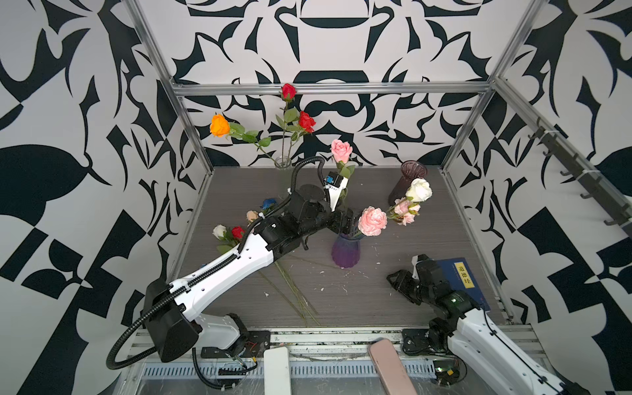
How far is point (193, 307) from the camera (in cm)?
41.6
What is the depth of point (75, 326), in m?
0.576
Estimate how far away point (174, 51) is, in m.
0.871
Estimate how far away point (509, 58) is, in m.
0.866
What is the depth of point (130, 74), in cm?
76.1
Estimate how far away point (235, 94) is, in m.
0.997
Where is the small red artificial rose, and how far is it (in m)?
(288, 92), 0.895 m
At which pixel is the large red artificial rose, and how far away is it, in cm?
(306, 122), 93.1 cm
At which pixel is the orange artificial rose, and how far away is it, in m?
(220, 125), 0.773 m
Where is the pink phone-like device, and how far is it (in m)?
(395, 380), 0.677 m
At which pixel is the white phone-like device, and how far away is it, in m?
(277, 376), 0.661 m
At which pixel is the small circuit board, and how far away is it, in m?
(447, 371), 0.720 m
